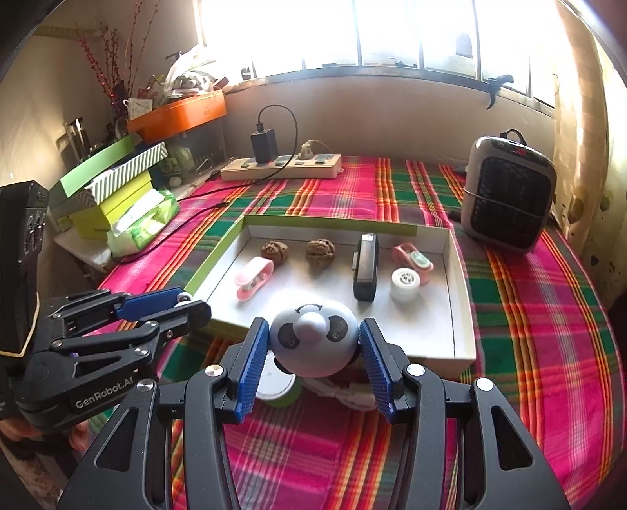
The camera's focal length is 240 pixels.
Q: How long is it, the pink clip at (255, 273)? Round it.
A: 5 cm.
Q: How wide must the gripper open to fit around the white panda-faced ball? Round it.
A: 4 cm.
